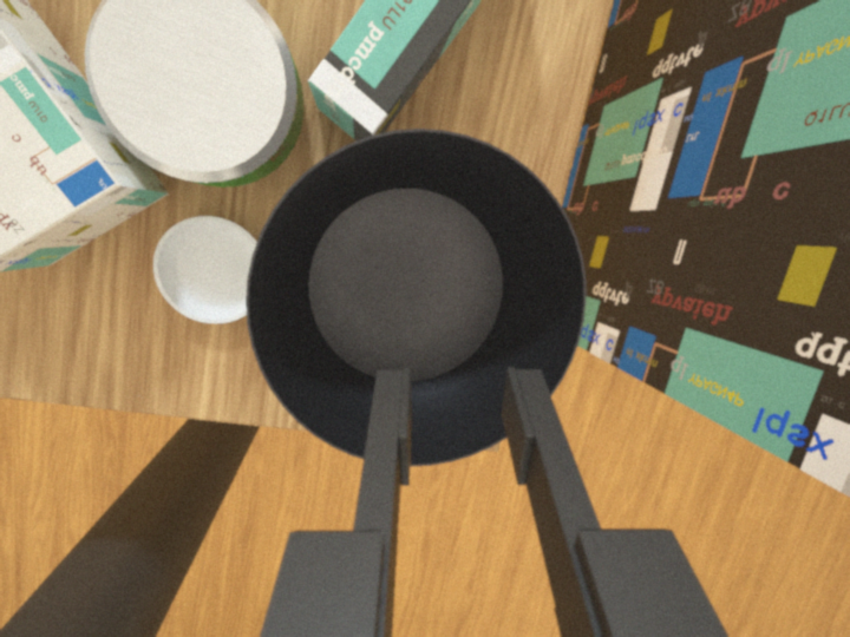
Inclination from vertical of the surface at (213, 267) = 90 deg
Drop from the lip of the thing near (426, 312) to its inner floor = 6.5 centimeters
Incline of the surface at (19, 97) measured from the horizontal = 0 deg
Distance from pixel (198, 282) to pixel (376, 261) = 9.6 centimeters
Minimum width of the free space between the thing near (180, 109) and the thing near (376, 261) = 2.4 centimeters
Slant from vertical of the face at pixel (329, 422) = 4 deg
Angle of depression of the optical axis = 75 deg
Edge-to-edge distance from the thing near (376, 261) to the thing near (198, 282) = 1.4 centimeters
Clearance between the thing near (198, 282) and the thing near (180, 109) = 1.5 centimeters
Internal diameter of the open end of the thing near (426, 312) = 14.5 centimeters
